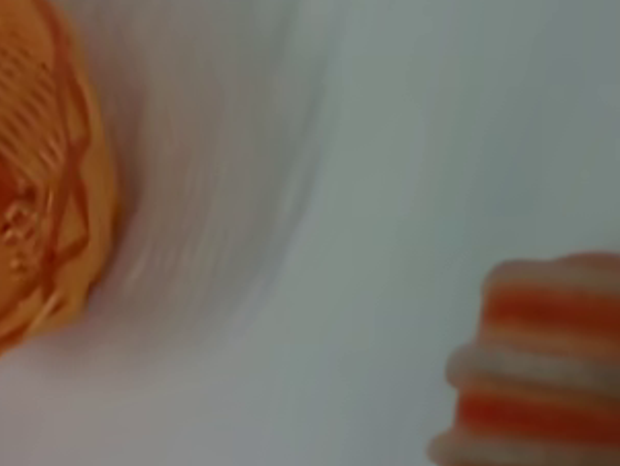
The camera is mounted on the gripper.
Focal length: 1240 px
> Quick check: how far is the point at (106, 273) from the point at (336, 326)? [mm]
About 86 millimeters
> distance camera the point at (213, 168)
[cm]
About 35.1 centimeters
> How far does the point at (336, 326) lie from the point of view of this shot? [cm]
About 31.2 centimeters
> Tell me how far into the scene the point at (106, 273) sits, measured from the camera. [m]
About 0.366 meters
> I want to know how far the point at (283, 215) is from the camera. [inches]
About 13.0 inches
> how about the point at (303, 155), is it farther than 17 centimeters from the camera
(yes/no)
Yes
